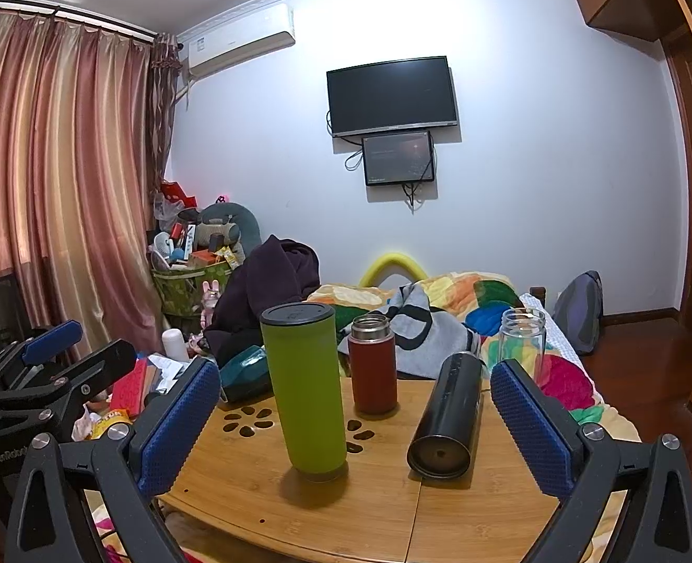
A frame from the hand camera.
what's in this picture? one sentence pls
A gripper with blue pads reaches over a small wooden table holding several bottles and cups, in a cluttered bedroom with a wall-mounted screen, an air conditioner and striped curtains.

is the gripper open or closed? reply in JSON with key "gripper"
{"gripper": "open"}

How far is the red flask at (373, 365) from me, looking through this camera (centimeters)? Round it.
40

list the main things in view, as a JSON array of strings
["green tumbler", "red flask", "black cylindrical bottle", "clear glass jar", "wooden table", "gripper fingers with blue pads", "curtains", "air conditioner", "wall-mounted screen", "dark cloth", "colorful bedding", "backpack"]

